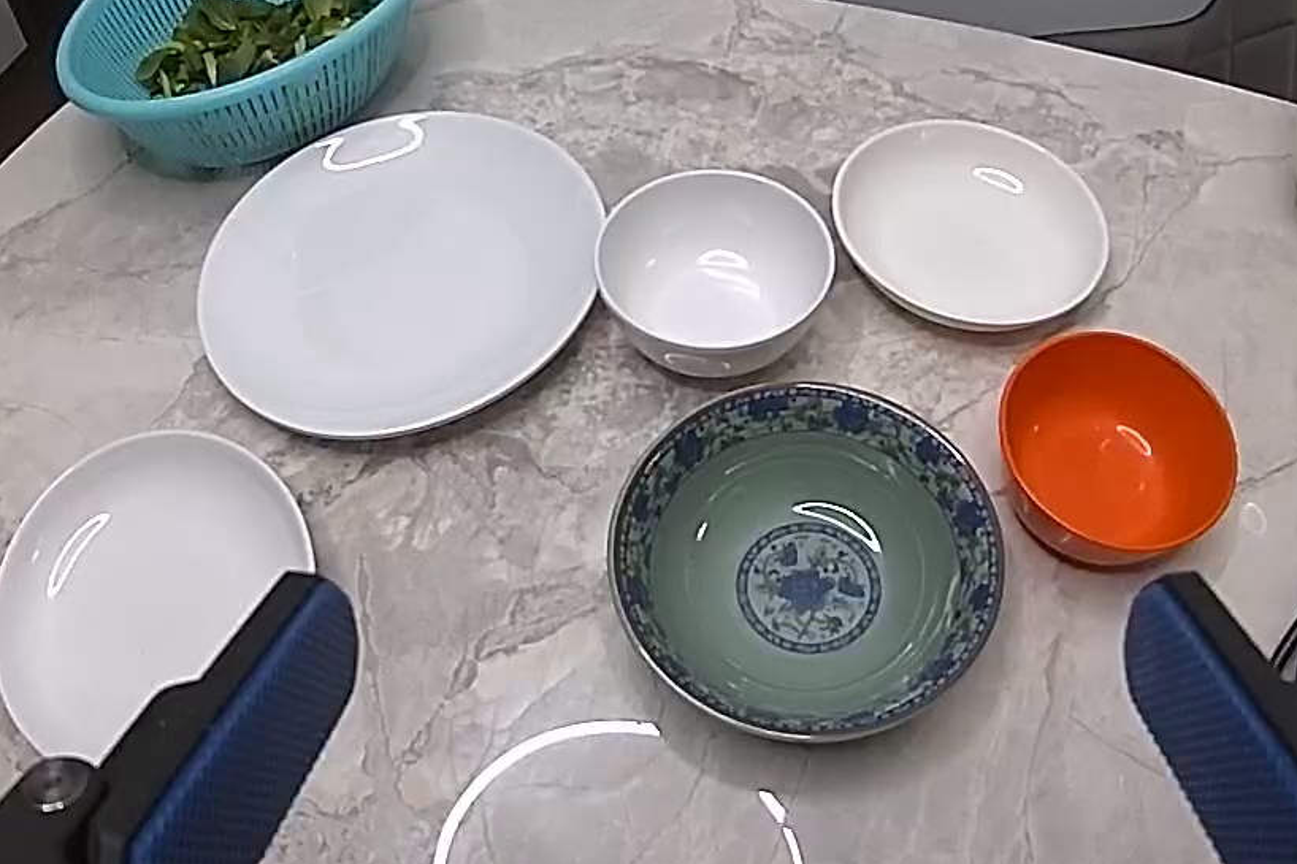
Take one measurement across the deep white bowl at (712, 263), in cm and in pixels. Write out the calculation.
True size ≈ 11.7 cm
Opposite edges: (596, 274), (833, 274)
Size in the image = 833 - 596 = 237 px
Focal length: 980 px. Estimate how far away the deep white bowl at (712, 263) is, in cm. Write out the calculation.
Depth = focal length * true size / size in the image = 980 * 11.7 / 237 = 48.4 cm
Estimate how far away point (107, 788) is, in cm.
6.5
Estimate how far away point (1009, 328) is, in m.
0.478
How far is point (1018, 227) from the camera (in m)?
0.545
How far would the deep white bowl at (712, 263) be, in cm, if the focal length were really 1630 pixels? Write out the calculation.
Depth = focal length * true size / size in the image = 1630 * 11.7 / 237 = 80.5 cm
